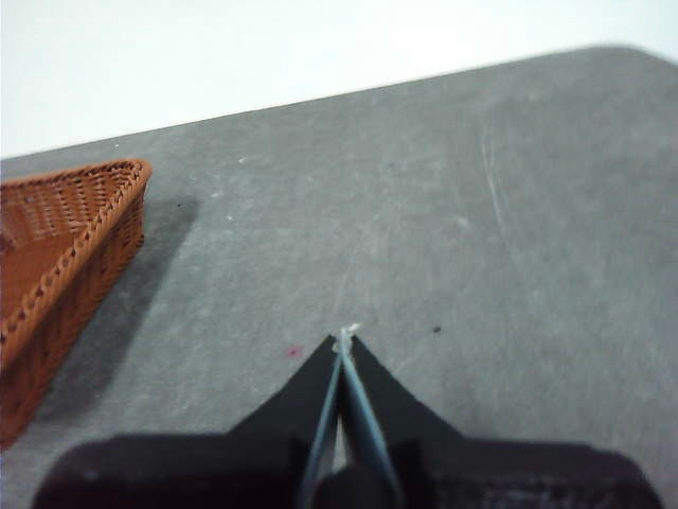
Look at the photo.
How far apart are the fingertips and the wicker basket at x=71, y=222? Round it. Say it as you would aloud. -> forty-two centimetres
